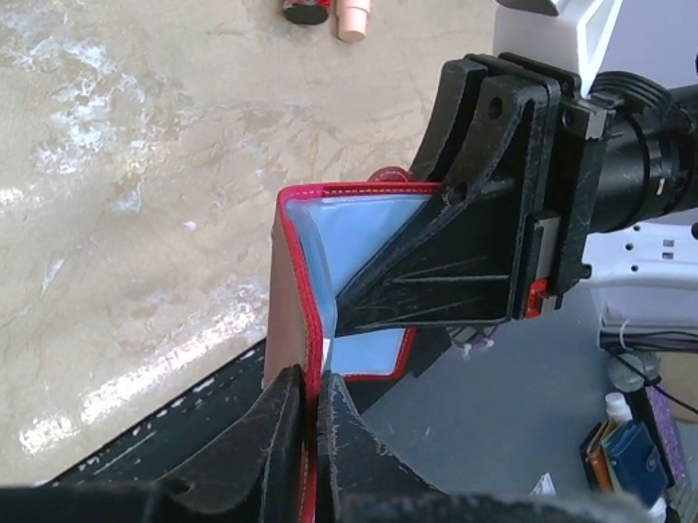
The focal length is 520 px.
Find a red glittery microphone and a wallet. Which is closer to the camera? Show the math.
Red glittery microphone: pixel (306, 6), depth ≈ 42.7 cm
Wallet: pixel (635, 464), depth ≈ 70.2 cm
Compare the depths: 42.7 < 70.2
Closer to the camera: red glittery microphone
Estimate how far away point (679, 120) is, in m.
0.208
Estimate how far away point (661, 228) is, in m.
0.434
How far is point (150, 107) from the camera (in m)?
0.376
